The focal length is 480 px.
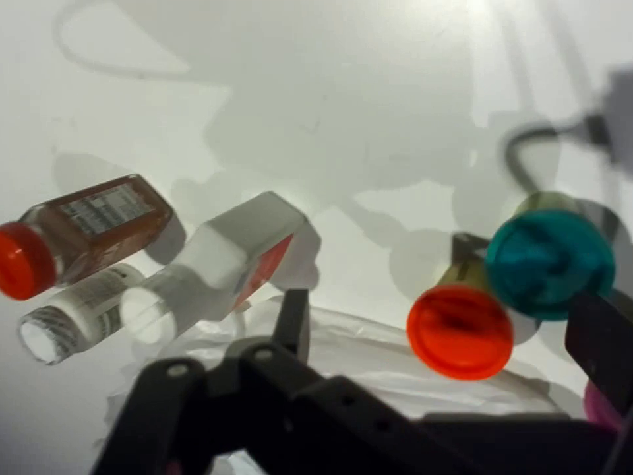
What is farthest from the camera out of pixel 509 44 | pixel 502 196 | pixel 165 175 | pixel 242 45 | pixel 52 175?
pixel 52 175

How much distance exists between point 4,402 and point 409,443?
26.47 inches

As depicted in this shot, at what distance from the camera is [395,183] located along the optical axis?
0.891 ft

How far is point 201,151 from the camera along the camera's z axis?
32.4cm

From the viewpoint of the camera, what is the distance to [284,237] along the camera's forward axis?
28.7 cm

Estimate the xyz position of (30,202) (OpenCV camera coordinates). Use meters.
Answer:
(-0.241, -0.029, 0.427)

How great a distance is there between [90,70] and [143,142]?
0.189ft

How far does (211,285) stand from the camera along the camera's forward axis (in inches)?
9.61

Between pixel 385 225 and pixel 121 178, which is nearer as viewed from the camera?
pixel 385 225

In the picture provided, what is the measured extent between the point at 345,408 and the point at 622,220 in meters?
0.203

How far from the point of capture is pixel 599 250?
0.189 meters

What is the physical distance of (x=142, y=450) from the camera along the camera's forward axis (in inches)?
3.41

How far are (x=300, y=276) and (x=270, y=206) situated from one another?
0.190ft

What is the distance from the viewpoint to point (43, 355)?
344 mm

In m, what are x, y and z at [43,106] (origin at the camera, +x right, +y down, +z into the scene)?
(-0.201, -0.097, 0.374)

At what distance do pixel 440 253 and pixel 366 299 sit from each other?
6.0 centimetres

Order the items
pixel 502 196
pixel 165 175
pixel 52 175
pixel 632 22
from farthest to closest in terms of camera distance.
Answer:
pixel 52 175 → pixel 165 175 → pixel 502 196 → pixel 632 22

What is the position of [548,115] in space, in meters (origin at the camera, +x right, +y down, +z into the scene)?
(0.111, -0.058, 0.224)

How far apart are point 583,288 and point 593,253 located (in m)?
0.016

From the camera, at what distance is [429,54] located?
23.7cm

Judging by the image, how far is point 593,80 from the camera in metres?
0.210

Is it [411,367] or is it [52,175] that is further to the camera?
[52,175]
